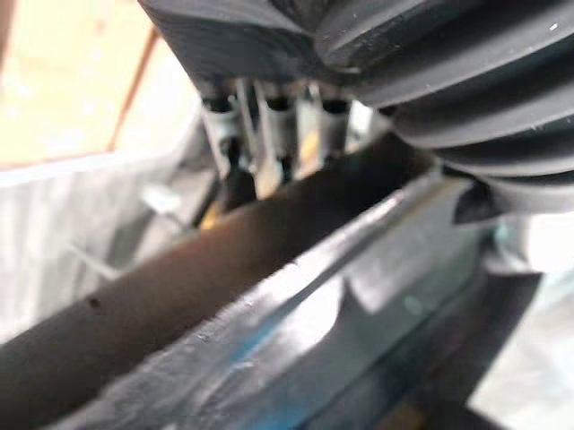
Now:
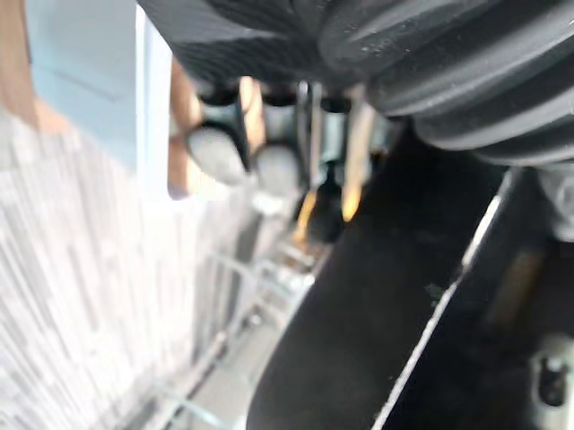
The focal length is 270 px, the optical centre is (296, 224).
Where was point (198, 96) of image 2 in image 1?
on the gripper
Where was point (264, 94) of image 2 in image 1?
on the gripper
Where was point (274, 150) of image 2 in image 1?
moved
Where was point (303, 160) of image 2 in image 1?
moved
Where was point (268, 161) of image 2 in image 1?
moved
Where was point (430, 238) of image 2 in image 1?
moved
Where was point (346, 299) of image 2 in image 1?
moved
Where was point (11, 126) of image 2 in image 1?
out of view
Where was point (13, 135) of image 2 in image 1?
out of view
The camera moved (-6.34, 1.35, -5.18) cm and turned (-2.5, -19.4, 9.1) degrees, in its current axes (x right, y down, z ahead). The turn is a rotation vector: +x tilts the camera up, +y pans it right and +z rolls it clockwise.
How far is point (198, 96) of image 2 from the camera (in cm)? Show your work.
Same point in image 1: it moves with the camera, so can't triangulate
Depth: about 8.7 cm
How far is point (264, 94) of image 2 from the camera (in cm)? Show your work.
Same point in image 1: it moves with the camera, so can't triangulate
Depth: about 8.3 cm
